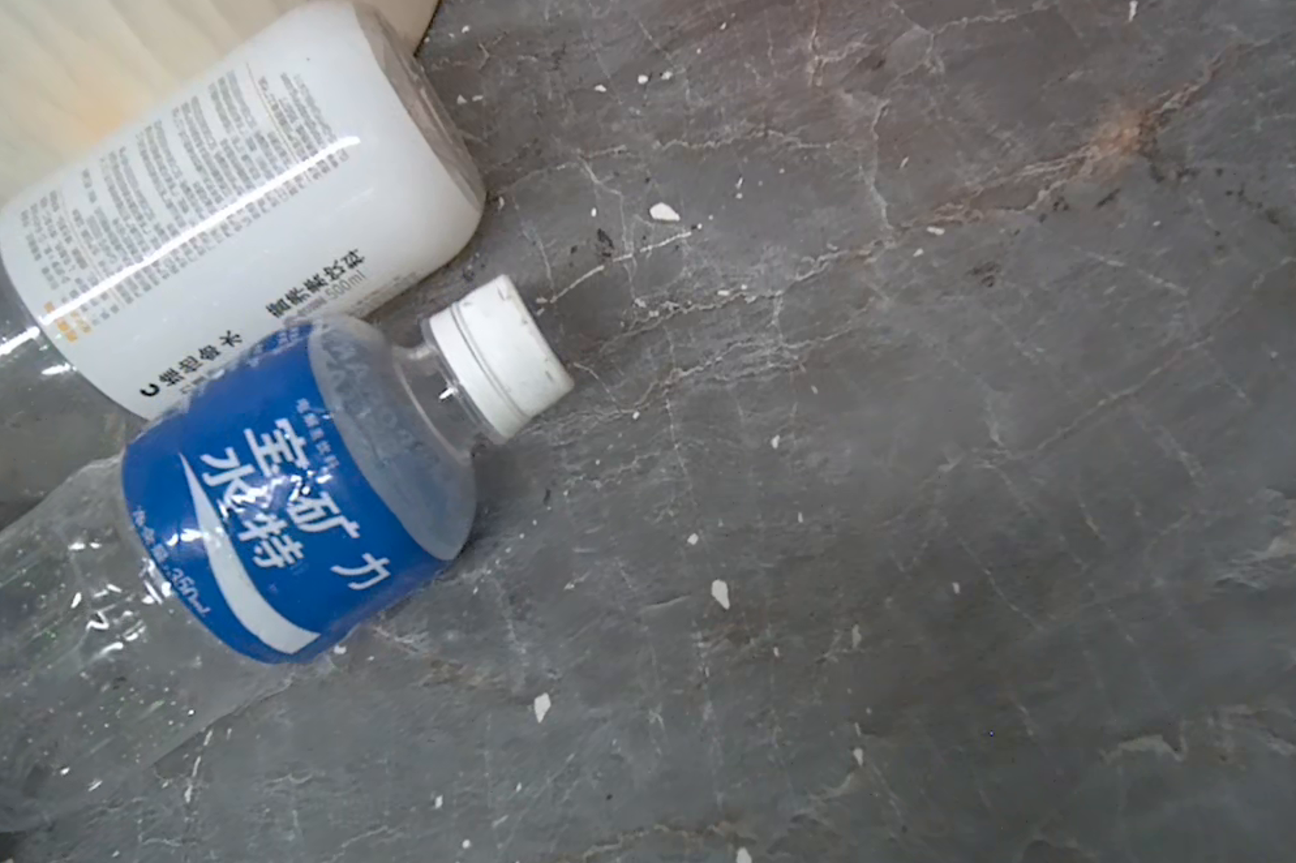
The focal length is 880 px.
**If this photo were turned upside down, would the bottle at 290,196 show up to the right or left of the white cap at 506,369?**
right

**Which of the bottle at 290,196 or the white cap at 506,369 survives longer if the picture is cropped upward from its bottom?**
the bottle

